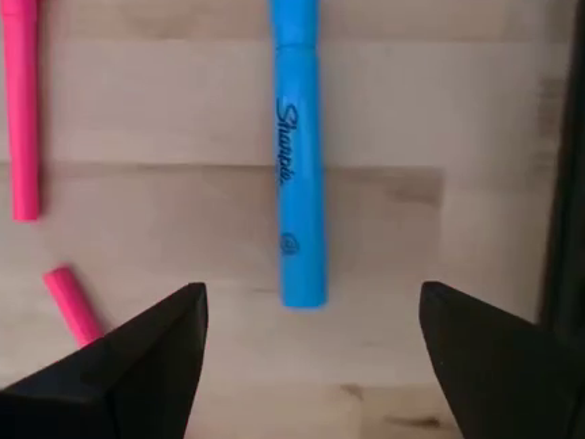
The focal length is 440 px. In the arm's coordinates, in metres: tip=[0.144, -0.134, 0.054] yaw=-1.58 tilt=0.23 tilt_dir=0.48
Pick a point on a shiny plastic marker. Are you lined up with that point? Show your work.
Shiny plastic marker: at (20, 16)
Where the gripper would land: (322, 258)
Gap right in the picture ≈ -0.110 m
Gap up in the picture ≈ 0.089 m
Picture right, in the arm's axes = (cos(yaw), sin(yaw)) = (cos(-1.58), sin(-1.58)) = (-0.009, -1.000)
Picture up, in the arm's axes = (-sin(yaw), cos(yaw)) = (1.000, -0.009)
Move = gap right × picture right + gap up × picture up = -0.110 × (-0.009, -1.000) + 0.089 × (1.000, -0.009) = (0.090, 0.109) m
Target = tip + move = (0.144, -0.134) + (0.090, 0.109) = (0.234, -0.025) m
Length of the move = √(0.090² + 0.109²) = 0.141 m
Lined up (within 0.02 m)? 0.141 ≥ 0.02, so no
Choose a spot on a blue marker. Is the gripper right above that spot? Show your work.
Blue marker: at (289, 22)
Where the gripper would land: (322, 258)
Gap right in the picture ≈ -0.013 m
Gap up in the picture ≈ 0.084 m
Picture right, in the arm's axes = (cos(yaw), sin(yaw)) = (cos(-1.58), sin(-1.58)) = (-0.009, -1.000)
Picture up, in the arm's axes = (-sin(yaw), cos(yaw)) = (1.000, -0.009)
Move = gap right × picture right + gap up × picture up = -0.013 × (-0.009, -1.000) + 0.084 × (1.000, -0.009) = (0.084, 0.012) m
Target = tip + move = (0.144, -0.134) + (0.084, 0.012) = (0.228, -0.122) m
Length of the move = √(0.084² + 0.012²) = 0.085 m
Lined up (within 0.02 m)? 0.085 ≥ 0.02, so no
